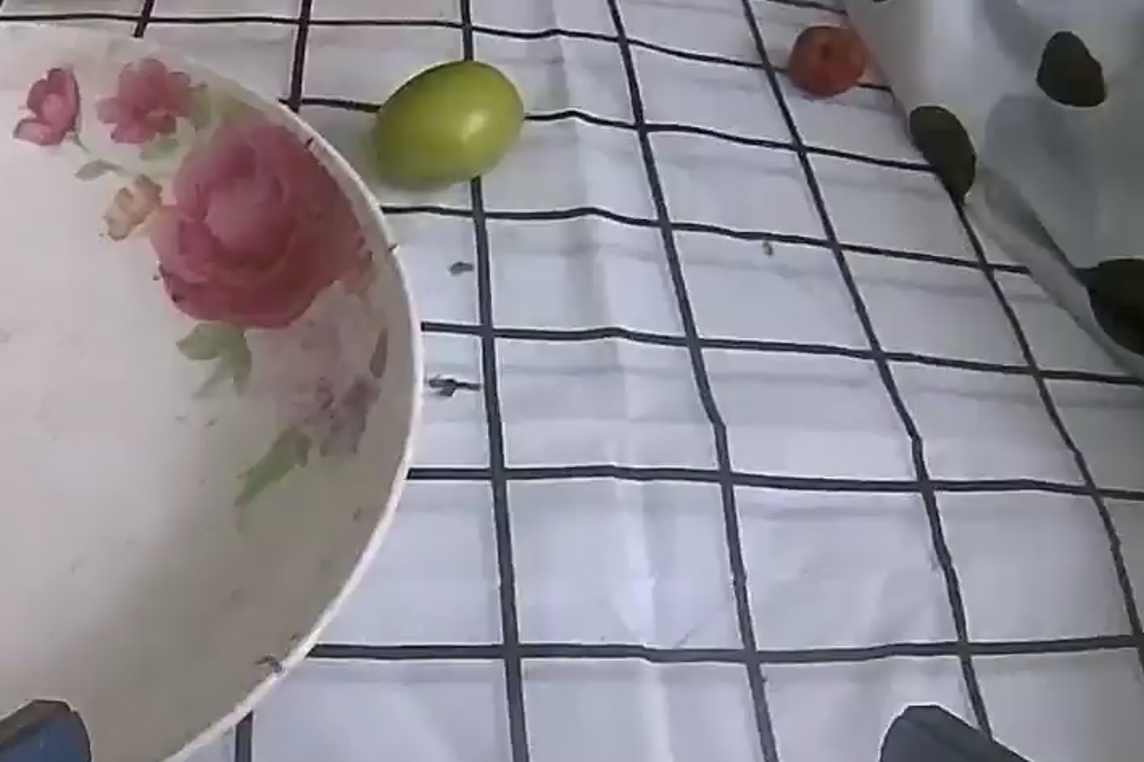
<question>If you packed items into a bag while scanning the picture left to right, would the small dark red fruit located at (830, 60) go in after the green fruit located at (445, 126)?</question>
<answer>yes</answer>
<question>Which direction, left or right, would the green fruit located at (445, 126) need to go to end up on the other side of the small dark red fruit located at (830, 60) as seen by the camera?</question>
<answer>right</answer>
